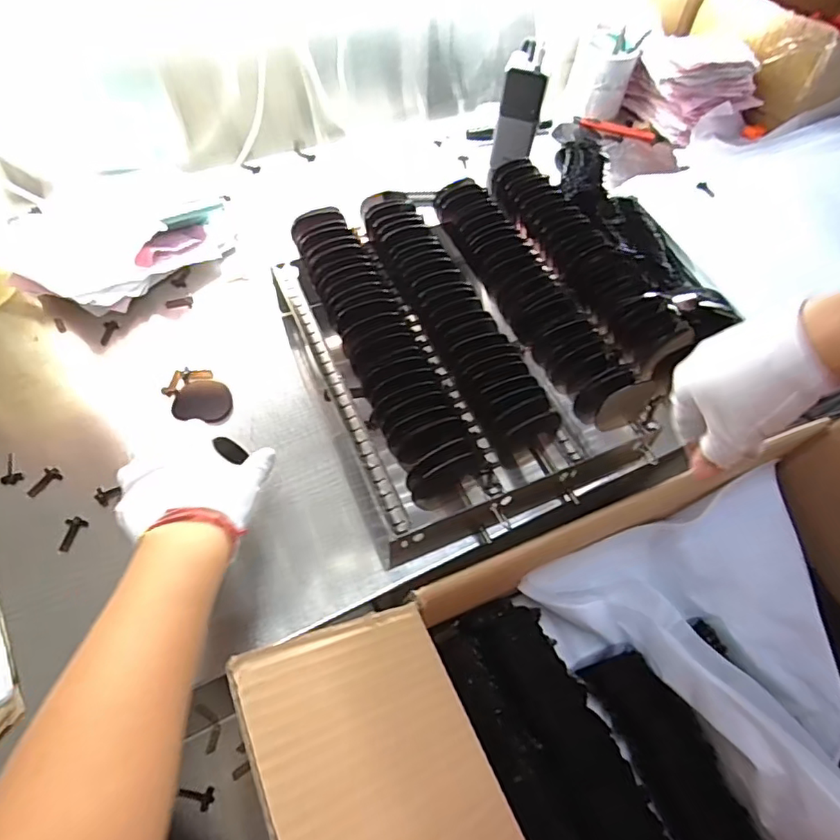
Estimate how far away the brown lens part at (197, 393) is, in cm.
50.8
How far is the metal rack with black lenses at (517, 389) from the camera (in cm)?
50.0
